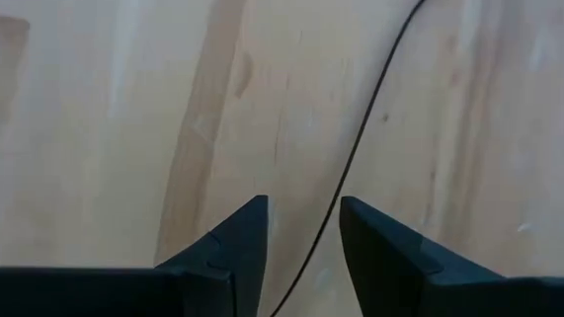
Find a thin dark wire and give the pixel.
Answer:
(356, 143)

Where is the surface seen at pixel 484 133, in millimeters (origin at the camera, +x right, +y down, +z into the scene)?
(77, -9, 122)

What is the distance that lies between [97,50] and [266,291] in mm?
115

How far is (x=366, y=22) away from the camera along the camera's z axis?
0.411 ft

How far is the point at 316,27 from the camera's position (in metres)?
0.125

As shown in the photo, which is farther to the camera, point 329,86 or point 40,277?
point 329,86

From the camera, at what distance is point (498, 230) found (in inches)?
4.74

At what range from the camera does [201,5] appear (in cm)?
12.6

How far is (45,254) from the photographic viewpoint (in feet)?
0.389

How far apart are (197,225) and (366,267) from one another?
65 mm

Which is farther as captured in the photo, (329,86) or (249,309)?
(329,86)

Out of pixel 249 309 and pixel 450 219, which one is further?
pixel 450 219

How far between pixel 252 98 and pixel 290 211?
46 millimetres

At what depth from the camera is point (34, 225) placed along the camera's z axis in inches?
4.66

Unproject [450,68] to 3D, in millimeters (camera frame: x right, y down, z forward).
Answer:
(65, -35, 124)

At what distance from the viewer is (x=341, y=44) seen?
0.125m

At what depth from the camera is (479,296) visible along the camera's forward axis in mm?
44

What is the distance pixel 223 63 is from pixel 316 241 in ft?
0.253
